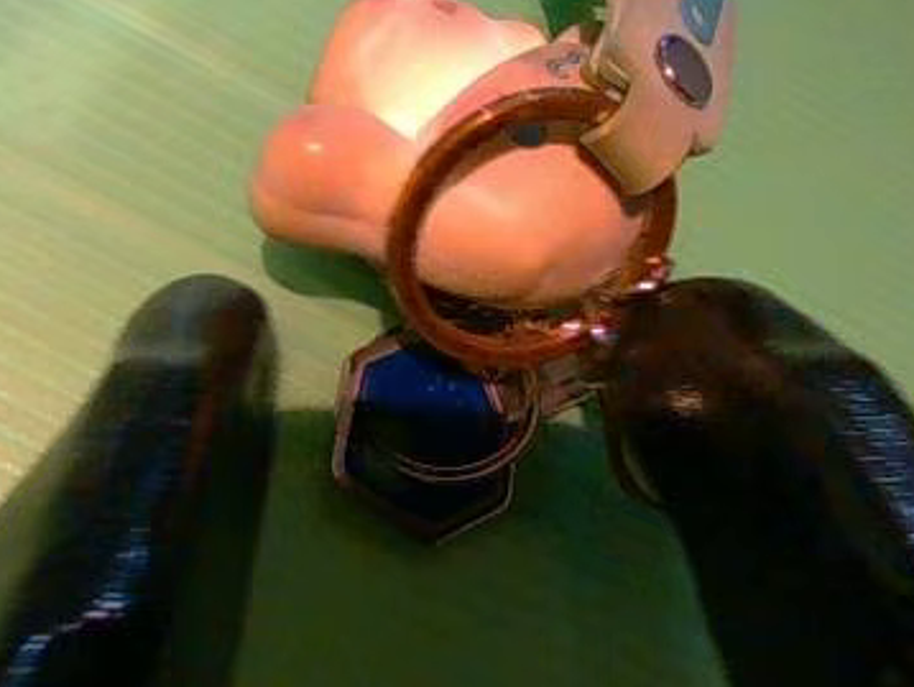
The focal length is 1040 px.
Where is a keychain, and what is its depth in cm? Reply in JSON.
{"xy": [468, 151], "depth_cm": 9.4}
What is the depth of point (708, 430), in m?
0.087
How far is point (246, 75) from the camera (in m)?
0.118
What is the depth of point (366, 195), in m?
0.095
